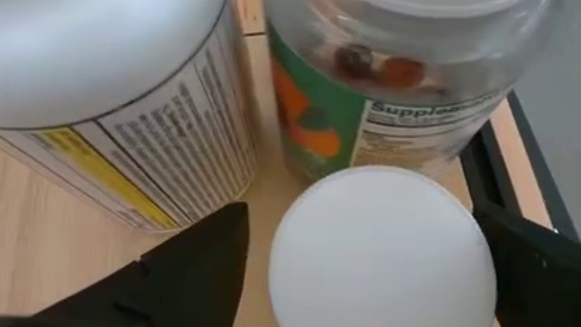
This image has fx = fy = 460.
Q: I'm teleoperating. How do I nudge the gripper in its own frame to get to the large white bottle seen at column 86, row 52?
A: left 4.7 cm, up 4.3 cm, back 2.4 cm
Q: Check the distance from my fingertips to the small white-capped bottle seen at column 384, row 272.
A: around 2.2 cm
